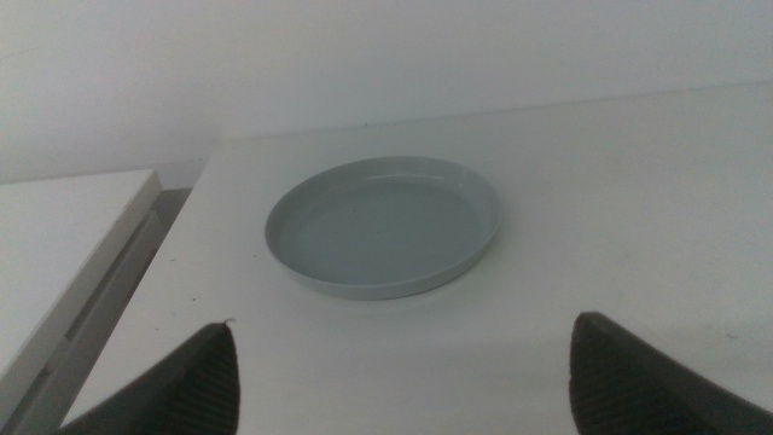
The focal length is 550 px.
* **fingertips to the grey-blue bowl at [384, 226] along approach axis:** 31 cm
